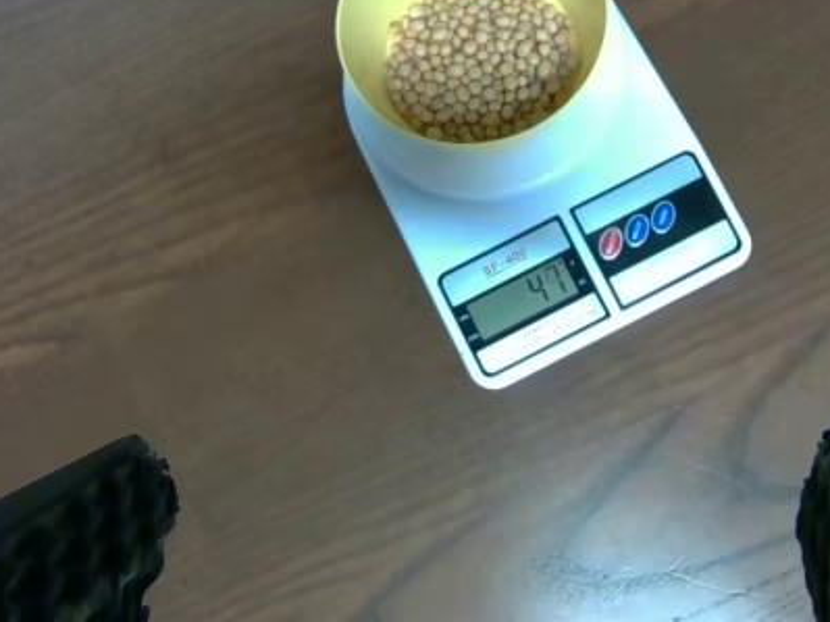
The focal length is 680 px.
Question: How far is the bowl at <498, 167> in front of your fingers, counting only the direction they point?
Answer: It's 22cm.

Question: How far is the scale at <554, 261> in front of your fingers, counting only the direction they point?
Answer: It's 22cm.

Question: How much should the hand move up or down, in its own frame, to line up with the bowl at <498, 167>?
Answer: Go 3cm down.

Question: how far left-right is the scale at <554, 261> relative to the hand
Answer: It's 3cm right.

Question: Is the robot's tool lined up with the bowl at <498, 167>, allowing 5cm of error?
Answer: yes

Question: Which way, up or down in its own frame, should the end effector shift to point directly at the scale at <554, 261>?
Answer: It's down.

